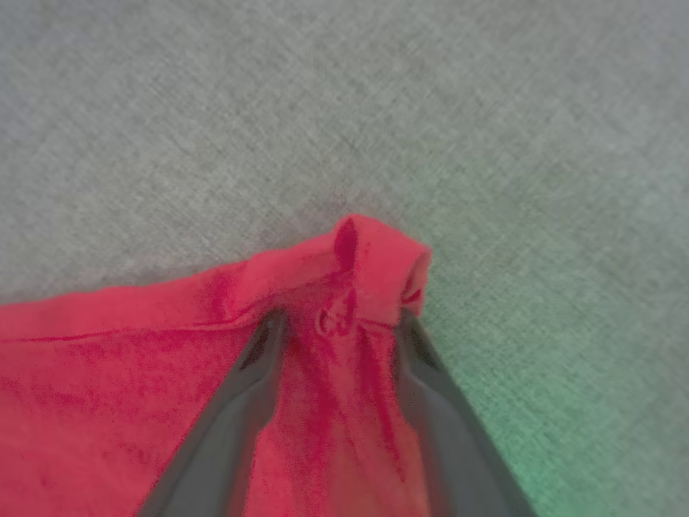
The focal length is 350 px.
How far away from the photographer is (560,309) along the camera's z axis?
91 mm

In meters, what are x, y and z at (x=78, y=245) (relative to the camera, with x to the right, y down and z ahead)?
(-0.073, -0.003, 0.092)

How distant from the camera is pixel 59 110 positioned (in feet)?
0.29

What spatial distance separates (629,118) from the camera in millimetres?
89

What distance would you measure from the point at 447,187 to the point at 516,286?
0.100 feet

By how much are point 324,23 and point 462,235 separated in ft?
0.21

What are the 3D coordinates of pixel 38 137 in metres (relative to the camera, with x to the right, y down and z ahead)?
(-0.082, -0.033, 0.089)

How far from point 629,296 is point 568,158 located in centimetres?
3.8

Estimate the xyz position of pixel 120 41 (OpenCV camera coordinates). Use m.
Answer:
(-0.057, -0.056, 0.085)

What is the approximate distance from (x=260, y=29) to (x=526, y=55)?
0.221ft

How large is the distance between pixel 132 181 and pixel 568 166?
0.11 m

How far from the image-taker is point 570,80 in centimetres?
8.8

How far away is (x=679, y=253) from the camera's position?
0.291 ft

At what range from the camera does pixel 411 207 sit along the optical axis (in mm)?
91

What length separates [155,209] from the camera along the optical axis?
0.09 metres

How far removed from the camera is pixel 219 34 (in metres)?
0.09

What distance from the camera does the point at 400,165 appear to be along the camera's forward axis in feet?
0.29
